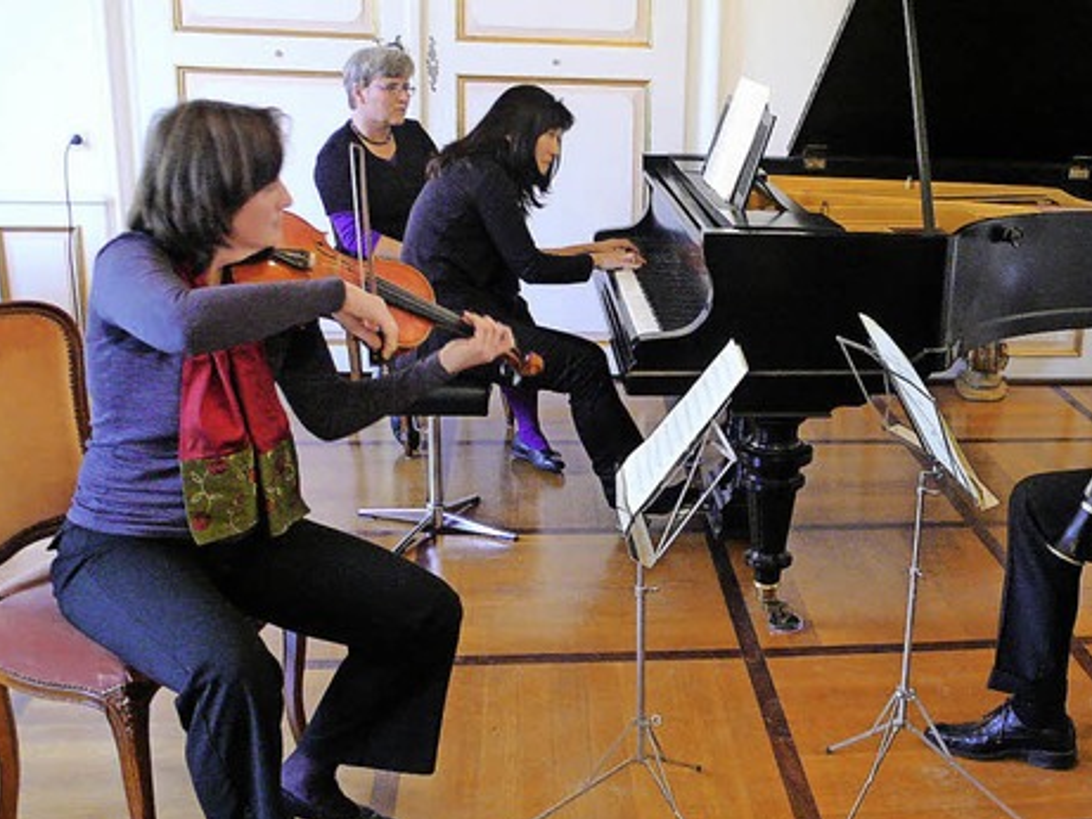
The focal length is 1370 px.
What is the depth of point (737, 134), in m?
3.658
